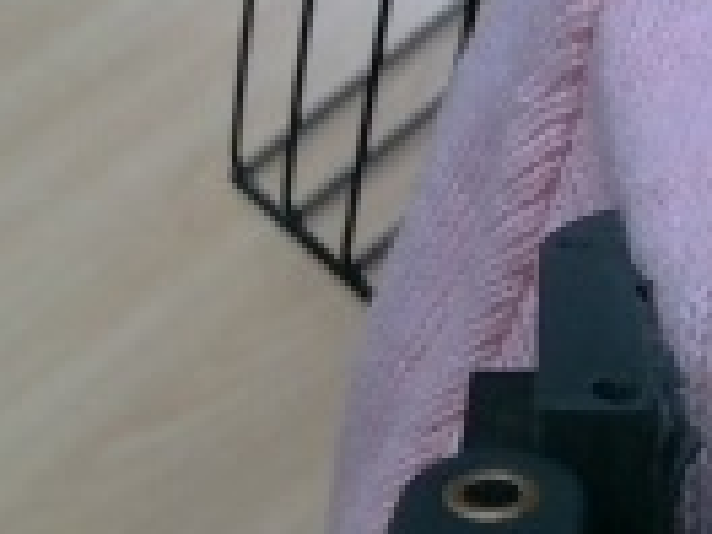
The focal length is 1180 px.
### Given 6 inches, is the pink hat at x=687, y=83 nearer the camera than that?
Yes

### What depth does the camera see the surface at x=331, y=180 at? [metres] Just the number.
0.402

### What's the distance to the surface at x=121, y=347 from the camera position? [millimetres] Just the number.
386

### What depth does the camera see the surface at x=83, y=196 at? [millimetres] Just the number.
428

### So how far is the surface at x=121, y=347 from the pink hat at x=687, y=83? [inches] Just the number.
12.0

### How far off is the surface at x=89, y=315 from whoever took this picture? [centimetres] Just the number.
39.6

